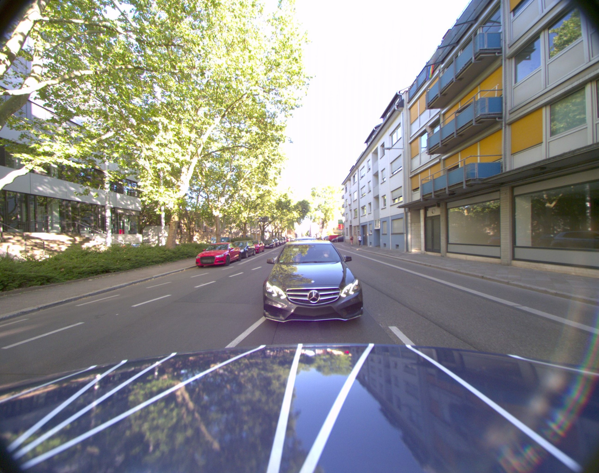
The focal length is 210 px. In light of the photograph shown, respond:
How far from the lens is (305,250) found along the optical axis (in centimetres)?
527

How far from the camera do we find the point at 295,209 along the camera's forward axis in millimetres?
50175

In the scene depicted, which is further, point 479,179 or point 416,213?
point 416,213

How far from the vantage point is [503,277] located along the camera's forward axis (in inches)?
298

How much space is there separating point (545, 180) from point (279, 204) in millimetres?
28299

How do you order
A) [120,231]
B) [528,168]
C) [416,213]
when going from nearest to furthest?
[528,168] < [416,213] < [120,231]

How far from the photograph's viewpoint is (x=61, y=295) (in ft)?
22.1

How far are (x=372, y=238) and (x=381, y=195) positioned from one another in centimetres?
586

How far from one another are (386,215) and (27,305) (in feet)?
76.9

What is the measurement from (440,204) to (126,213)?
32645 mm

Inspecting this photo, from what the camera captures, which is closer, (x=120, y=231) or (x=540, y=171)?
(x=540, y=171)

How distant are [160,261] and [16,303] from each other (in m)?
6.90

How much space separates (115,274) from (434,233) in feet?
59.6

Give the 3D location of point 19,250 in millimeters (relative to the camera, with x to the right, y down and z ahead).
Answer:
(-15483, 618, 11601)

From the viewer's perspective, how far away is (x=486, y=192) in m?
9.77

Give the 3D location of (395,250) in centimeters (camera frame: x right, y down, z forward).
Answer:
(898, 106, 1992)

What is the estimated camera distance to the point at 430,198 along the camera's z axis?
12.0 meters

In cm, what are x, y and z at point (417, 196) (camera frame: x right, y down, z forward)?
(894, -320, 1603)

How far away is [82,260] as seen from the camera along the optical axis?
9266 mm

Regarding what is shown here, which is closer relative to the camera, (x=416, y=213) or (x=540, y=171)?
(x=540, y=171)

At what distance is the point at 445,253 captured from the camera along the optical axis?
1289 cm

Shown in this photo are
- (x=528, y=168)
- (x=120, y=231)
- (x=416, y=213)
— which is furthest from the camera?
(x=120, y=231)

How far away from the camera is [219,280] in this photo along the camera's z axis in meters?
8.94
